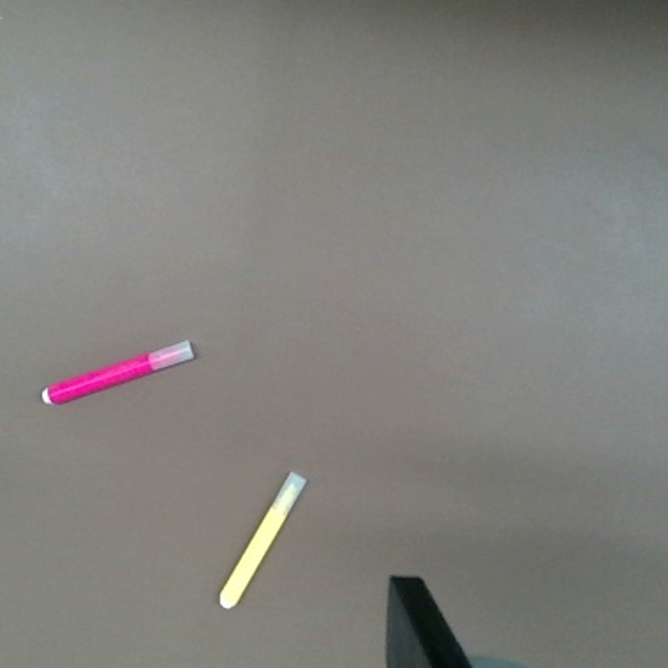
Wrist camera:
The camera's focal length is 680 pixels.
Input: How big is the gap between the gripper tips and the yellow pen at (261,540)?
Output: 43.7 cm
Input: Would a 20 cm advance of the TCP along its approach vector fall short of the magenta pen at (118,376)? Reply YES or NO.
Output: YES
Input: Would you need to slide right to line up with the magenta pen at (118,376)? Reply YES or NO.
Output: NO
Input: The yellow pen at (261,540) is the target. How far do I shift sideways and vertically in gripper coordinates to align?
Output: right by 3.4 cm, down by 15.8 cm
